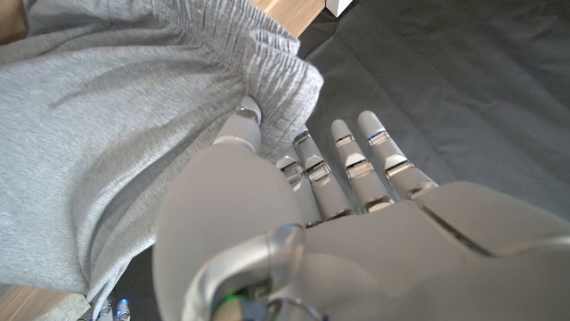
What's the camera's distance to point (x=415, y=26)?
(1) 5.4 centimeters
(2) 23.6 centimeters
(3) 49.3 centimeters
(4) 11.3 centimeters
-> 3
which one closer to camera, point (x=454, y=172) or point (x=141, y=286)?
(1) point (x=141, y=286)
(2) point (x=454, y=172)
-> 2
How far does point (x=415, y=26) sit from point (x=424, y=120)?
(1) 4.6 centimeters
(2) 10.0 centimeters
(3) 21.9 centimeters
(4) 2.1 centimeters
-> 3
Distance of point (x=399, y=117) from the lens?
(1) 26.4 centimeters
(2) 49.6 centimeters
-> 2
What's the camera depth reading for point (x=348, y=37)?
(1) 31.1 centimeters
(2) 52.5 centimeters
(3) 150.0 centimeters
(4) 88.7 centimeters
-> 2
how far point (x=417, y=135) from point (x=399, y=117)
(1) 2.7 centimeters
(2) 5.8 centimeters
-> 2
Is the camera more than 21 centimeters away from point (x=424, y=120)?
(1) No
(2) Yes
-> 2
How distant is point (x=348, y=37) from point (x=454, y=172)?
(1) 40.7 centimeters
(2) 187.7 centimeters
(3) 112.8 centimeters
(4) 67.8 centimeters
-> 1
